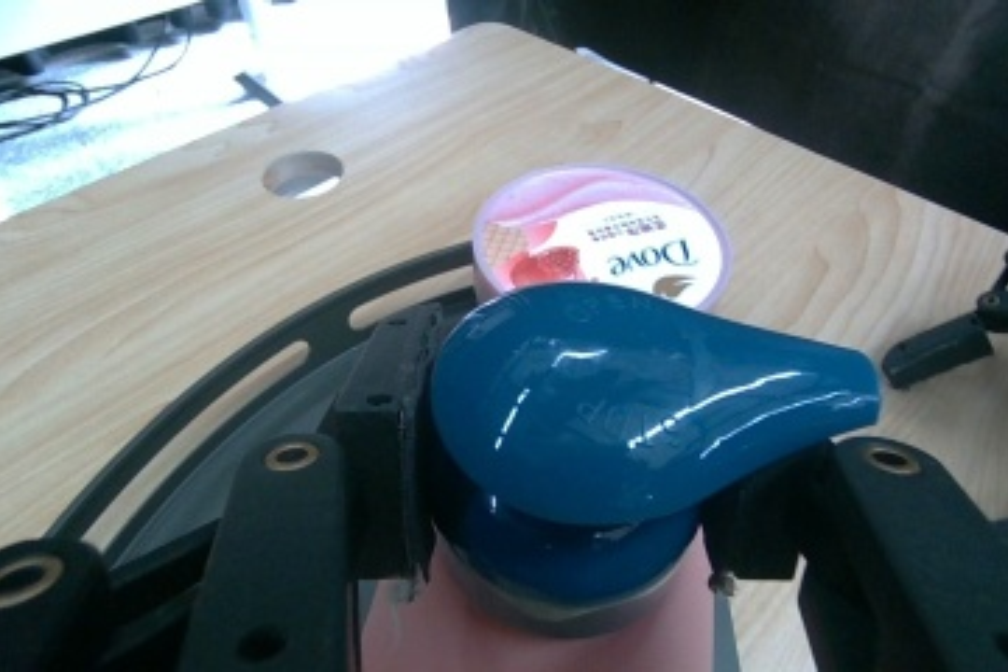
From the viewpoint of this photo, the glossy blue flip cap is 7.6 centimetres away.
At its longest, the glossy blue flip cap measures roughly 5.6 centimetres.
